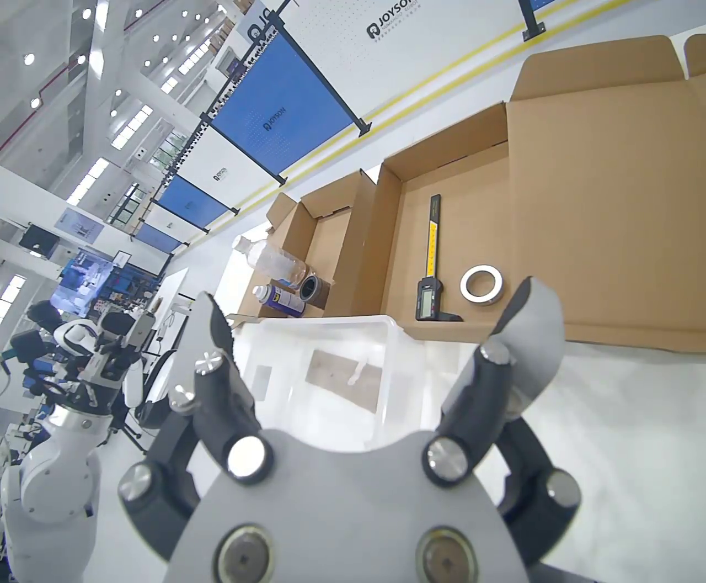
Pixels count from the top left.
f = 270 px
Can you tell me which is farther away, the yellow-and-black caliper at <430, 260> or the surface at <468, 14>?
surface at <468, 14>
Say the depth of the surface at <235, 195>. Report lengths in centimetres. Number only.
417
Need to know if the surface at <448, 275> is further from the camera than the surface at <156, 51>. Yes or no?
no
